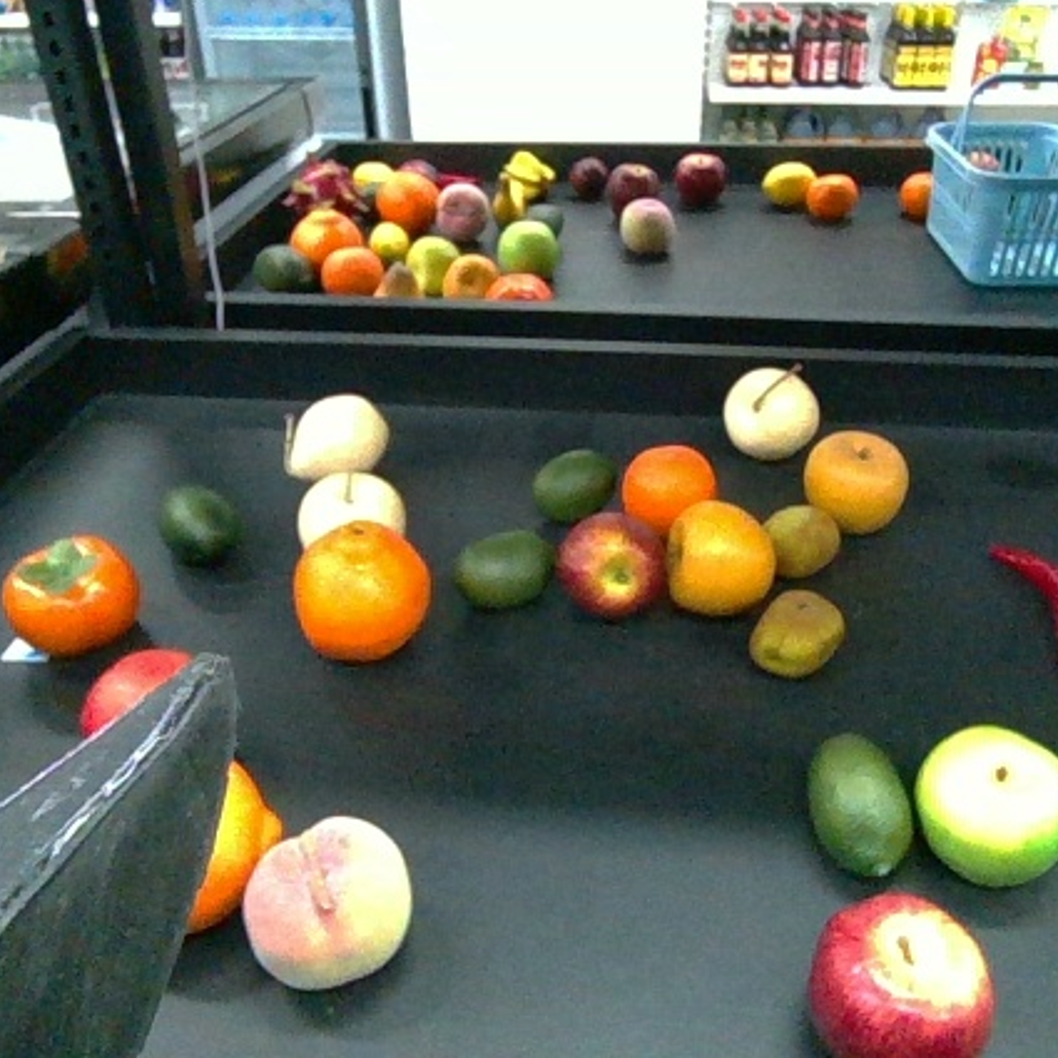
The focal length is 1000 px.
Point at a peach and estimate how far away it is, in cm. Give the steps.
Location: (327, 909)
Edge pixels: (249, 945), (405, 867)
Apparent size = √((405 - 249)² + (945 - 867)²) = 174 px
Actual size ≈ 8.4 cm
Distance from the camera = focal length · actual size / apparent size = 1000 · 8.4 / 174 = 48.3 cm
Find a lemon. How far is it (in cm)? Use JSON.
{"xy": [785, 185], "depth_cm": 205.8}
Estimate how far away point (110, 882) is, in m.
0.077
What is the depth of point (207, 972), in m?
0.517
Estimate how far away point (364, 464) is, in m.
0.929
